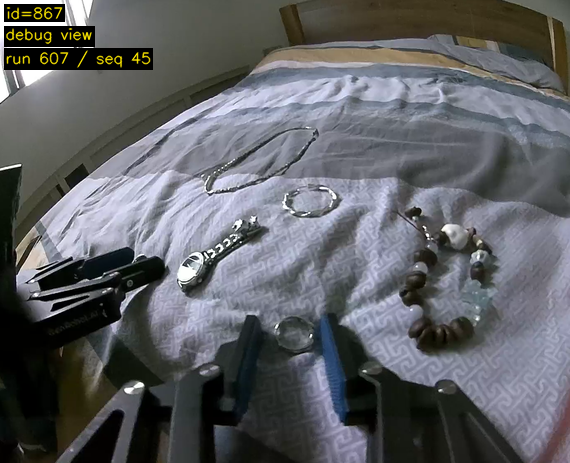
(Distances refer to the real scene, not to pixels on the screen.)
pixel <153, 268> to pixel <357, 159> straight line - 18.3 cm
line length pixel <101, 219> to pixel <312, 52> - 122.0 cm
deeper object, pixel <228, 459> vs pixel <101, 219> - pixel <101, 219>
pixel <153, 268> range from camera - 16.2 cm
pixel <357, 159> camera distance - 20.7 cm
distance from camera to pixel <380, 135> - 23.8 cm
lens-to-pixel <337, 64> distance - 90.6 cm
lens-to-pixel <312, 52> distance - 103.7 cm
